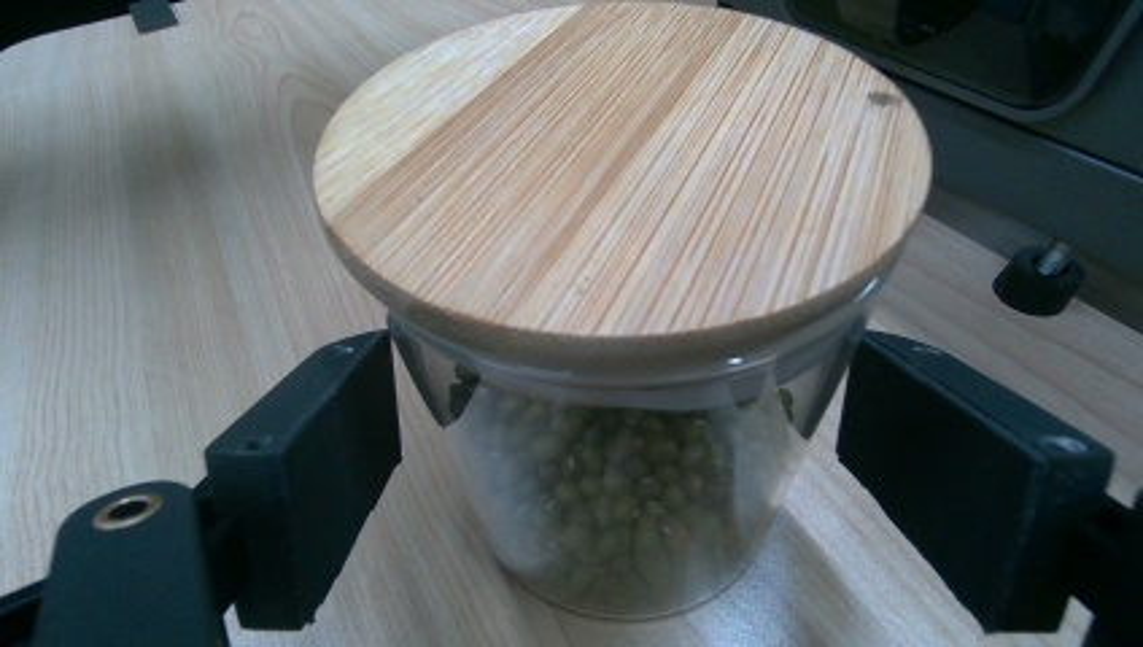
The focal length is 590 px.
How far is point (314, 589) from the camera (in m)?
0.066
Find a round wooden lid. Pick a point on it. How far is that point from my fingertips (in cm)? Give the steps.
Where the fingertips would meet: at (617, 358), depth ≈ 11.2 cm
Round wooden lid: at (621, 179), depth ≈ 6.4 cm
Ahead = object depth - fingertip depth = 6.4 - 11.2 = -4.8 cm
Right of the fingertips ≈ -0.3 cm
Down from the fingertips ≈ -2.2 cm
Distance = √(ahead² + right² + down²) = √((-4.8)² + (-0.3)² + (-2.2)²) = 5.3 cm
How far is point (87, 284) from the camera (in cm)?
18.8
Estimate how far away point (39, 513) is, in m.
0.134
